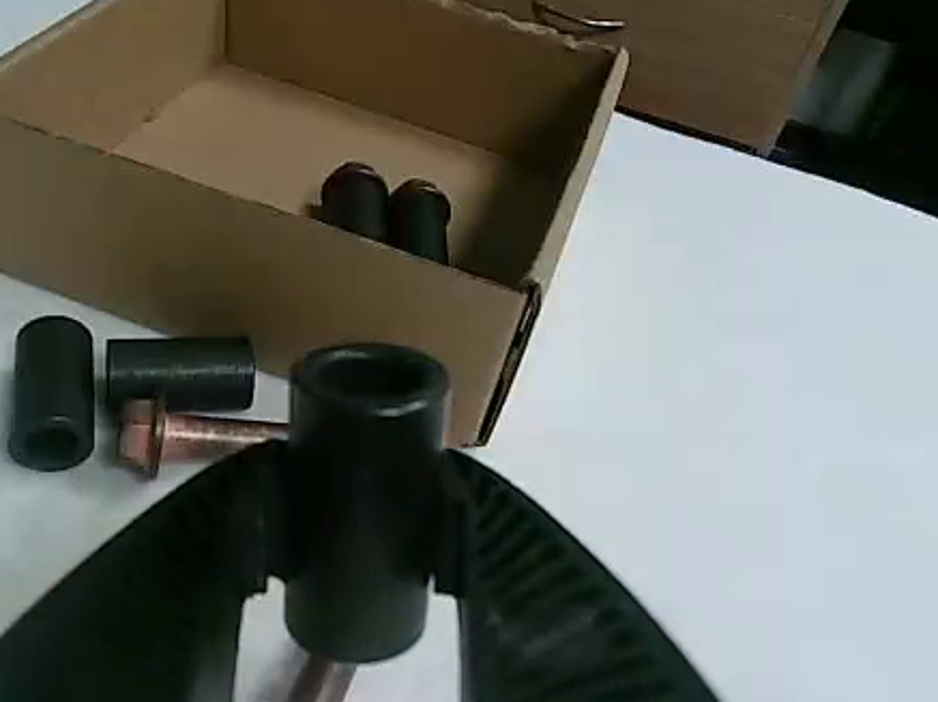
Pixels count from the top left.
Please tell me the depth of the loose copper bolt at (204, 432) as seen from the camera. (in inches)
9
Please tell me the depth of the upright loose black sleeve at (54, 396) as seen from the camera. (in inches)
8
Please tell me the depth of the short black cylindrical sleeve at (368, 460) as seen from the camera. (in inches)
5
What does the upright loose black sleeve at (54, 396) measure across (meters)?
0.02
